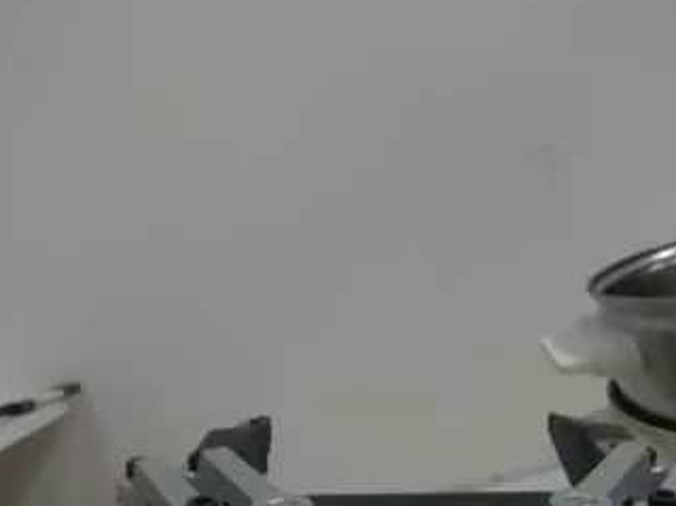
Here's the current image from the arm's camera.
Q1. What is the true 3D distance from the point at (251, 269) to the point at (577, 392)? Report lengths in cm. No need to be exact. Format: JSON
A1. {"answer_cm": 37}

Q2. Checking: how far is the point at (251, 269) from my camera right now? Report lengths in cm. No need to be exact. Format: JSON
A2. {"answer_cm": 74}

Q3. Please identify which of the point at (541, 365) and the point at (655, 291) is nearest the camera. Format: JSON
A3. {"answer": "point at (655, 291)"}

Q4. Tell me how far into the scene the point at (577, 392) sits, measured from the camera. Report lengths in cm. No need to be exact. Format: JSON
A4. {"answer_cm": 71}

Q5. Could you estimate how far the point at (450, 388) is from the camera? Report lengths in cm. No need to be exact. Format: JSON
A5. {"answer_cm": 72}

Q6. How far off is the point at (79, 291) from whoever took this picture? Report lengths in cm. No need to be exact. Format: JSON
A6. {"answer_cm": 76}

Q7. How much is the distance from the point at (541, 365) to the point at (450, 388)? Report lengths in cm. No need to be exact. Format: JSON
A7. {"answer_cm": 10}

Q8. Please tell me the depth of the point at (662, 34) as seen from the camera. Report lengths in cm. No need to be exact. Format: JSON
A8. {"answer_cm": 68}

